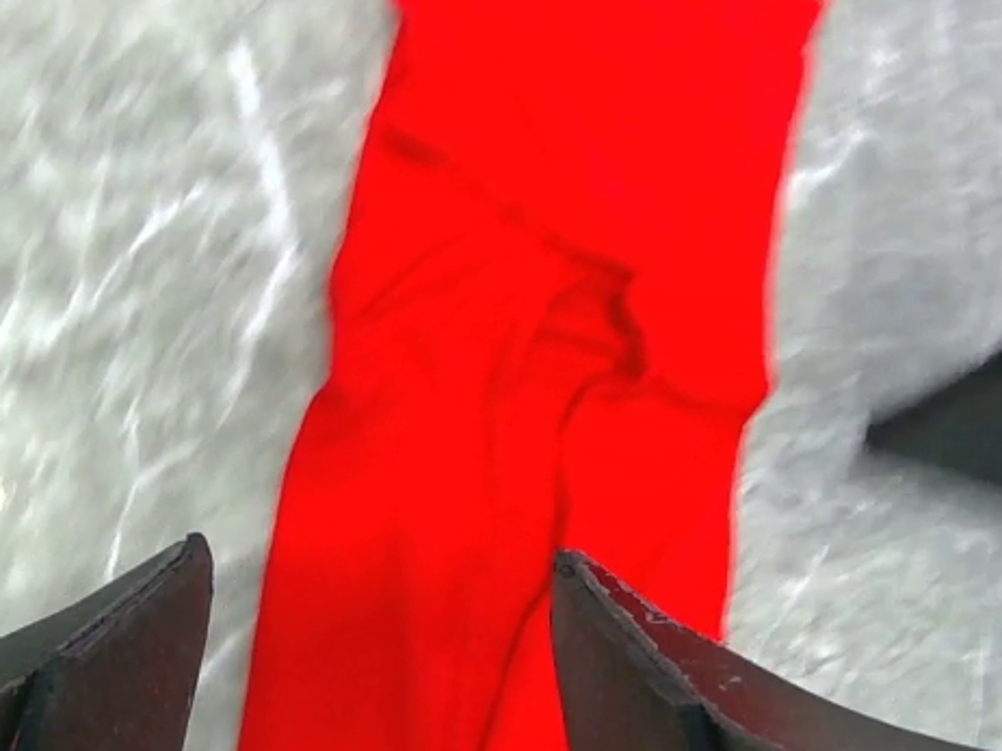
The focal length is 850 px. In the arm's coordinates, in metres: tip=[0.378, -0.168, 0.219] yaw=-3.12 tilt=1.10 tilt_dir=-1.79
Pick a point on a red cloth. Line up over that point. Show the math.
Red cloth: at (548, 286)
Going straight down, the gripper lands at: (177, 585)
Gap right in the image ~ 0.162 m
Gap up in the image ~ 0.144 m
Image right, in the arm's axes = (cos(yaw), sin(yaw)) = (cos(-3.12), sin(-3.12)) = (-1.000, -0.022)
Image up, in the arm's axes = (-sin(yaw), cos(yaw)) = (0.022, -1.000)
Move = gap right * image right + gap up * image up = 0.162 * (-1.000, -0.022) + 0.144 * (0.022, -1.000) = (-0.159, -0.148) m
New position = tip + move = (0.378, -0.168) + (-0.159, -0.148) = (0.219, -0.316) m
Distance to move = sqrt((-0.159)**2 + (-0.148)**2) = 0.217 m
Lined up before the move (within 0.02 m)? 0.217 >= 0.02, so no
